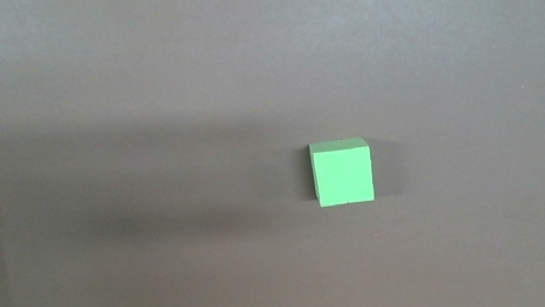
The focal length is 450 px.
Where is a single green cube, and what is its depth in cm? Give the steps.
Position in the image: (341, 172)
Opposite edges: (338, 140), (346, 203)
Span in pixels = sqrt((346 - 338)^2 + (203 - 140)^2) = 64 px
True span: about 7.1 cm
Distance from the camera = focal length * true span / span in pixels = 450 * 7.1 / 64 = 49.9 cm
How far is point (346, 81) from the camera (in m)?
0.505
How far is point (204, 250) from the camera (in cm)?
56.7
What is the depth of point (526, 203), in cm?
54.7
